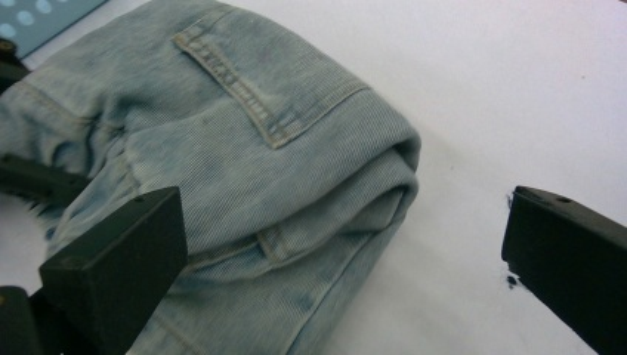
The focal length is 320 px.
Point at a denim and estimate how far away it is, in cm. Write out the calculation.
Position in the image: (244, 148)
Endpoints: (36, 69), (356, 291)
Size in the image = sqrt((356 - 36)^2 + (291 - 69)^2) = 389 px
Actual size: about 18.2 cm
Distance from the camera = focal length * actual size / size in the image = 320 * 18.2 / 389 = 15.0 cm
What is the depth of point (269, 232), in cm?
13.4
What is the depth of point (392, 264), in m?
0.165
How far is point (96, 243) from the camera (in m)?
0.062
